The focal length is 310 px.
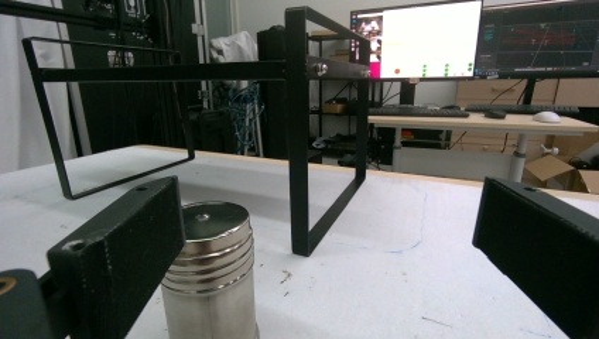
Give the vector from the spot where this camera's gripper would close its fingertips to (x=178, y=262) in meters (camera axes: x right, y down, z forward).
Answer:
(-0.054, 0.029, 0.003)

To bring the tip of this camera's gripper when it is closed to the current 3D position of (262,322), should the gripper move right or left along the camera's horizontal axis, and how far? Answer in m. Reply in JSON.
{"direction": "left", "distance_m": 0.030}

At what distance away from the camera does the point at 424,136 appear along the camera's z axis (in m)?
2.148

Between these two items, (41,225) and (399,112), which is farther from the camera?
(399,112)

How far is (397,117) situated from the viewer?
129.4 cm

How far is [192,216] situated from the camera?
13.3 cm

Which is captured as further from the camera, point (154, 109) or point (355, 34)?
point (154, 109)

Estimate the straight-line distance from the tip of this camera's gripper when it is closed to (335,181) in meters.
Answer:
0.307

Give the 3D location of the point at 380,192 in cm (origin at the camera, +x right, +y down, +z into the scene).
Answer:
(9.9, 2.9, 37.2)

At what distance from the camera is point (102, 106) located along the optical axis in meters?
1.855

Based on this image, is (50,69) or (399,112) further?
(399,112)

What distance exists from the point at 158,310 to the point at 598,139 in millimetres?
2417

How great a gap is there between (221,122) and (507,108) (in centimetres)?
168.1

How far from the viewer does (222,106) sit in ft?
7.797

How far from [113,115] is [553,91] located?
108.26 inches

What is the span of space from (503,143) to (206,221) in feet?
7.041

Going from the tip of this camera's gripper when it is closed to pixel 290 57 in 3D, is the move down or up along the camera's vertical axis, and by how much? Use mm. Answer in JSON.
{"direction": "up", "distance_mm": 80}

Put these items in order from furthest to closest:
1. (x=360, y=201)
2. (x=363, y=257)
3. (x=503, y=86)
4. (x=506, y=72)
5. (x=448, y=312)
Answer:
(x=503, y=86)
(x=506, y=72)
(x=360, y=201)
(x=363, y=257)
(x=448, y=312)

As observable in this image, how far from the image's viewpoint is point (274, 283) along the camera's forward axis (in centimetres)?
21.2

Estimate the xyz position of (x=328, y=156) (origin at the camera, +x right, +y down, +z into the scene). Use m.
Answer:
(0.308, -0.134, 3.231)

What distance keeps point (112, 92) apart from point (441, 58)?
1874 millimetres

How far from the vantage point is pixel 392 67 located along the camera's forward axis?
62.31 inches

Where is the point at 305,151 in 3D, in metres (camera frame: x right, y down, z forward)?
(0.005, -0.012, 0.218)

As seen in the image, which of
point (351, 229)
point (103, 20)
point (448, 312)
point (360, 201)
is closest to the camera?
point (448, 312)

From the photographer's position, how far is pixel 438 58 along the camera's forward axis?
1467 mm

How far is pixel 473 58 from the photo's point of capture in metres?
1.400

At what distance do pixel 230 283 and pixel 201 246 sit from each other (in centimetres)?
2.1
